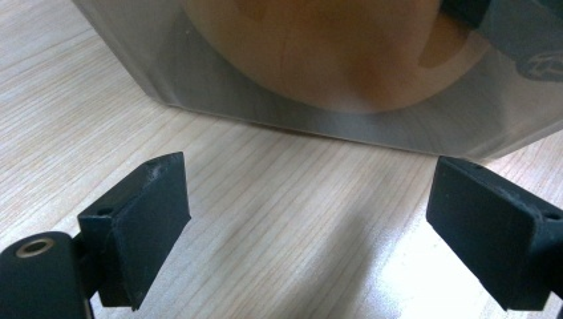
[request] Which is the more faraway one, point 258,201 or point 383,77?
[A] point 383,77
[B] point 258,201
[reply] [B]
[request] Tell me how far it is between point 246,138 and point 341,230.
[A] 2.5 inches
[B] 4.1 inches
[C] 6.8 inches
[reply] [A]
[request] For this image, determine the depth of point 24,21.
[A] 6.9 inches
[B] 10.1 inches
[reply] [A]
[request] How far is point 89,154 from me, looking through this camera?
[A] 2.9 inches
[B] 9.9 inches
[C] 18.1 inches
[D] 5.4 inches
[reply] [D]
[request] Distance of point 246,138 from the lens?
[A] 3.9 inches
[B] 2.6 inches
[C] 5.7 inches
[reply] [C]
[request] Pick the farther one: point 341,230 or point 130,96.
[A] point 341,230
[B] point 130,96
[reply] [B]
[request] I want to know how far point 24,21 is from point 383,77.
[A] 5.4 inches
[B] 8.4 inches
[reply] [B]
